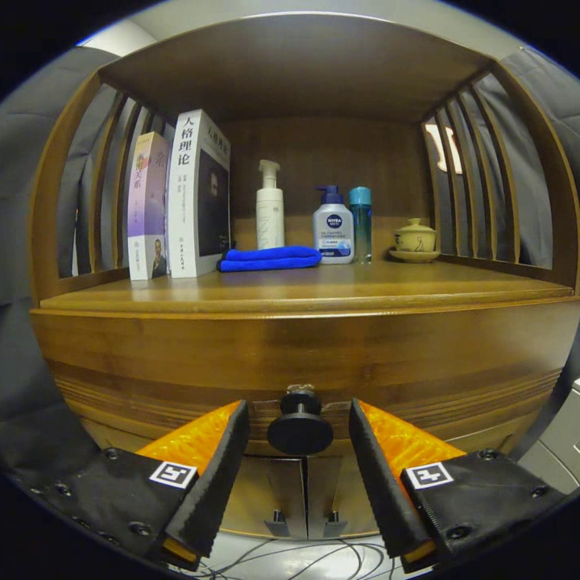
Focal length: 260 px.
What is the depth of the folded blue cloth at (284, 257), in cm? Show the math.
Actual size ≈ 13.2 cm
Edge pixels: (219, 261), (321, 256)
Size in the image = √((321 - 219)² + (261 - 256)²) = 102 px
Depth = focal length × actual size / size in the image = 260 × 13.2 / 102 = 33.6 cm
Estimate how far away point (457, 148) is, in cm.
30.7
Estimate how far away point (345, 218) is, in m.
0.37
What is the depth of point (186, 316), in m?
0.15
